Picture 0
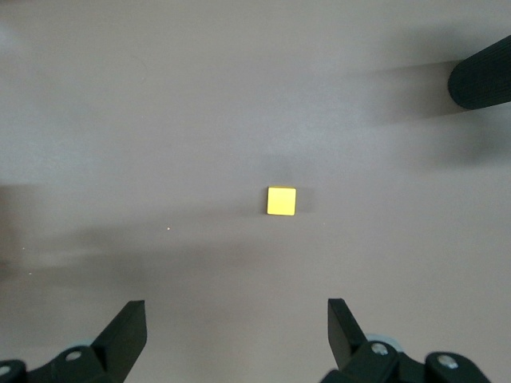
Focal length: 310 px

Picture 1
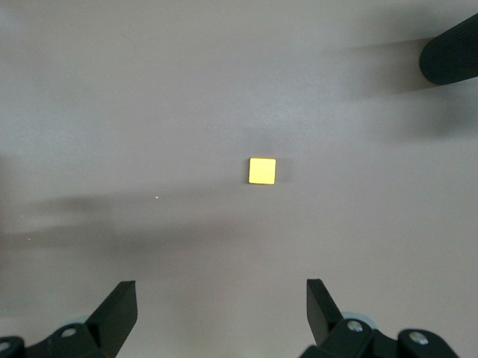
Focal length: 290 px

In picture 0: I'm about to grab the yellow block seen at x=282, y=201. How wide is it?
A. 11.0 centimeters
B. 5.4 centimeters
B. 5.4 centimeters

